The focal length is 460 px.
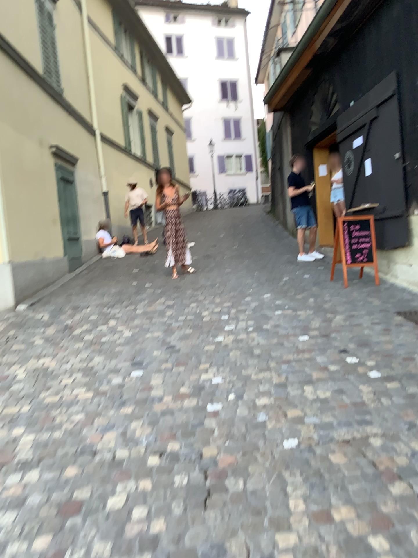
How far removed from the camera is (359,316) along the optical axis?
484 cm

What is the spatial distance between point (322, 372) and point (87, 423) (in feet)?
5.69

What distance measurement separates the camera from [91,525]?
2.03 m

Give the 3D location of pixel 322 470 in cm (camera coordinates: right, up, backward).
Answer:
(57, -98, -230)

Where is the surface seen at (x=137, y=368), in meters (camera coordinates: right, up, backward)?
(-0.59, -0.79, -3.82)

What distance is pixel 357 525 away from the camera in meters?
1.91

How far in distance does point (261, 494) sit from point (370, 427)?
0.87 m

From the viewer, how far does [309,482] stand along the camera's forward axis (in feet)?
7.29

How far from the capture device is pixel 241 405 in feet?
10.0

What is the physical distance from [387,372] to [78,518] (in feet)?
7.73

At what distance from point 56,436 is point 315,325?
2.77 meters

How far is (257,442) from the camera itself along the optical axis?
260cm

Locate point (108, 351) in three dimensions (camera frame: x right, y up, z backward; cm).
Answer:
(-92, -72, -429)

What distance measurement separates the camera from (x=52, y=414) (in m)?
3.12

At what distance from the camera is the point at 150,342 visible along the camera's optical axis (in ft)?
14.7

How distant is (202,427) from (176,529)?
873 millimetres

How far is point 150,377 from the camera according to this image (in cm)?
363
